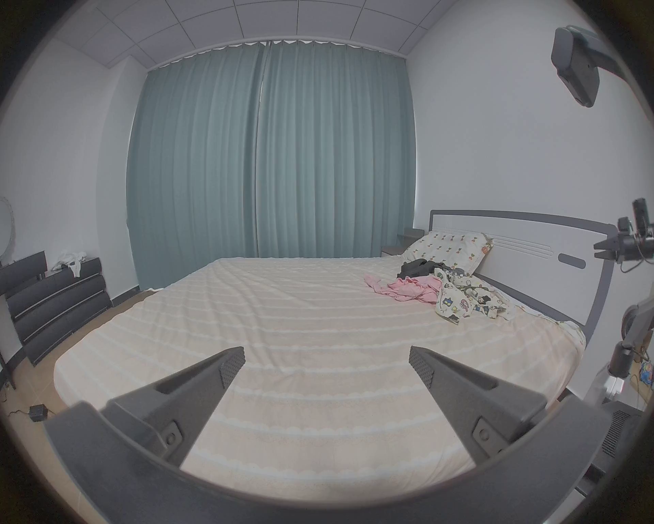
For this image, determine the depth of point (x=405, y=382). I need it in inches. A rough figure will do. Answer in a sentence. Point (x=405, y=382) sits 13 inches from the camera.
Range to point (x=278, y=210), in inches? A rough figure will do. Answer in a sentence. Point (x=278, y=210) sits 63 inches from the camera.
Compared with point (x=359, y=309), is point (x=273, y=161) farther from the camera? Yes or no? yes
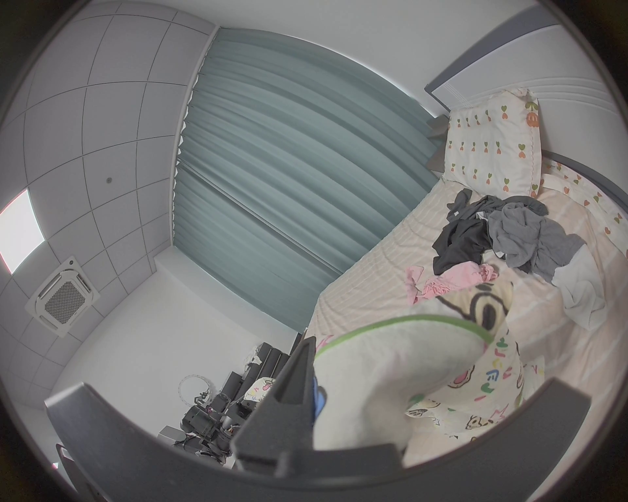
For this image, determine the depth of point (x=270, y=252). I need it in inches. A rough figure will do. Answer in a sentence. Point (x=270, y=252) sits 79 inches from the camera.
Range to point (x=411, y=292), in inches? A rough figure will do. Answer in a sentence. Point (x=411, y=292) sits 26 inches from the camera.
Compared with point (x=383, y=311), is point (x=401, y=224) farther from the camera? Yes or no? yes
